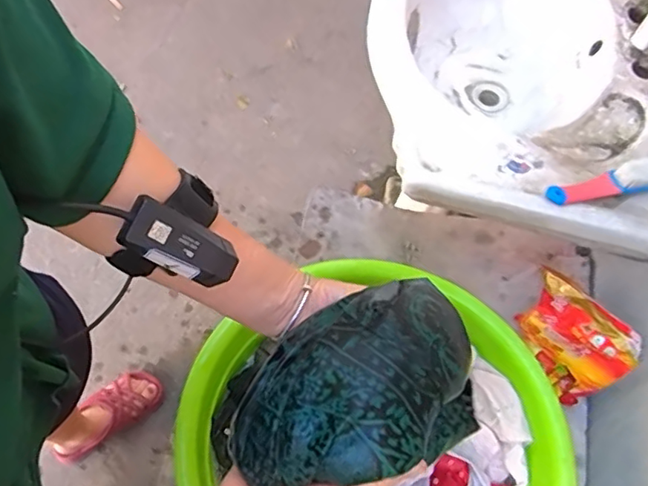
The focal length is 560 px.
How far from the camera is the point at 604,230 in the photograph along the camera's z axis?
68.9cm

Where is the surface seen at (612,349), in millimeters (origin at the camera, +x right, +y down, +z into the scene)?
(340, 128, 705)

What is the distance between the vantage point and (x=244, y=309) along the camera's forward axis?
422 millimetres

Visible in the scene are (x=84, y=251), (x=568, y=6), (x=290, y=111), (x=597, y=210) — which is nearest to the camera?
(x=597, y=210)

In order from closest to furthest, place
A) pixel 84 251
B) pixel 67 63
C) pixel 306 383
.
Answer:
1. pixel 67 63
2. pixel 306 383
3. pixel 84 251

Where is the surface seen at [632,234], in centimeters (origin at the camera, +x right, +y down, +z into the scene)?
(35.3, -1.0, 69.0)

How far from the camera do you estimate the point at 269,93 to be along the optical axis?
70.25 inches

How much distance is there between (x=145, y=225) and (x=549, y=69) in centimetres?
79.7

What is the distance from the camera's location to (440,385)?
14.29 inches

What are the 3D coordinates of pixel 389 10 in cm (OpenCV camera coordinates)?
(8.8, -33.1, 81.7)

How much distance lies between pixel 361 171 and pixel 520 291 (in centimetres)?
85.0

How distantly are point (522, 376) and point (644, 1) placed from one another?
58.5 centimetres

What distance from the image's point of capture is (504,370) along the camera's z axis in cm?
68.4

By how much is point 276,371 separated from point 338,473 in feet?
0.254

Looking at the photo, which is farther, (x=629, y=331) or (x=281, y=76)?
(x=281, y=76)

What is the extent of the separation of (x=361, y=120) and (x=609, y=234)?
3.529ft

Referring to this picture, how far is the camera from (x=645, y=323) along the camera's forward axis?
2.379 ft

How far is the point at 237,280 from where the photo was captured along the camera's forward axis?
0.400 meters

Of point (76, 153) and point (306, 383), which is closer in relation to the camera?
point (76, 153)

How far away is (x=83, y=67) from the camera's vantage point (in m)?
0.310

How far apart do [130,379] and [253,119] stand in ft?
2.853

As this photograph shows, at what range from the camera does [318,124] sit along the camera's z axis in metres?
1.709
